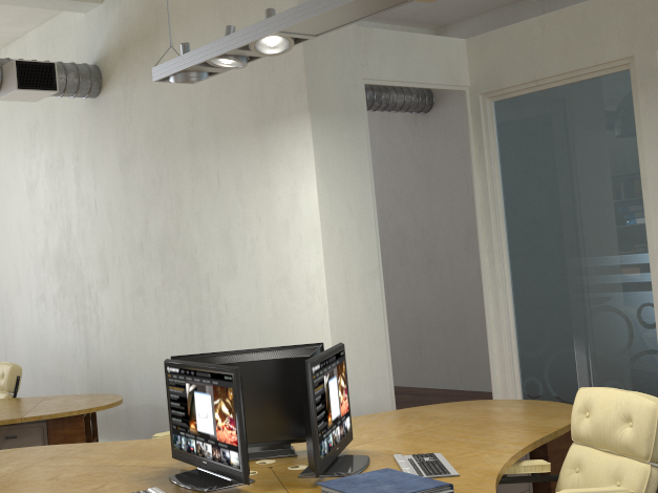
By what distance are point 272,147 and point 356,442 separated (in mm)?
2570

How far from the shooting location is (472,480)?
402 cm

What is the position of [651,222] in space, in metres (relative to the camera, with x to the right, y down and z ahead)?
(2.19, -0.16, 6.69)

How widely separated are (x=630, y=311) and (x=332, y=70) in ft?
8.93

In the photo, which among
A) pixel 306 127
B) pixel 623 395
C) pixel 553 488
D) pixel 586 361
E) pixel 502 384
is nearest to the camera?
pixel 623 395

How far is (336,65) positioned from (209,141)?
50.4 inches

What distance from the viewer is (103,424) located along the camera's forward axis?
8882mm

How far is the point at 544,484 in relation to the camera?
17.4ft

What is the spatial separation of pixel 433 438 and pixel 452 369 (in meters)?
6.89

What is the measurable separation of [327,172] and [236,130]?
3.12 ft

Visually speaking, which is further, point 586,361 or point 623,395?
point 586,361

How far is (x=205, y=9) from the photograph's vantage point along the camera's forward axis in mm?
7308

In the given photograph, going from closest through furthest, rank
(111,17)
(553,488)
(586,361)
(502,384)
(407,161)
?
1. (553,488)
2. (586,361)
3. (502,384)
4. (111,17)
5. (407,161)

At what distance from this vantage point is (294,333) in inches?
265

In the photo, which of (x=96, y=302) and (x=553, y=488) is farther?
(x=96, y=302)

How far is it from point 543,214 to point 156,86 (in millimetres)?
3334

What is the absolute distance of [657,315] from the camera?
22.0 feet

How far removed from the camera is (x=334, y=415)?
4.44 m

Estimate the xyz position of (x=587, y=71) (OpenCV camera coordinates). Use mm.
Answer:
(1845, -1264, 6995)

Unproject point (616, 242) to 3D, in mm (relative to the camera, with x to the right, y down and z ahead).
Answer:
(2040, -27, 6970)

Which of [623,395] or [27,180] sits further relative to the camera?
[27,180]

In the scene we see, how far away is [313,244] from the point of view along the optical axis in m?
6.54

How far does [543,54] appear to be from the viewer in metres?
7.22
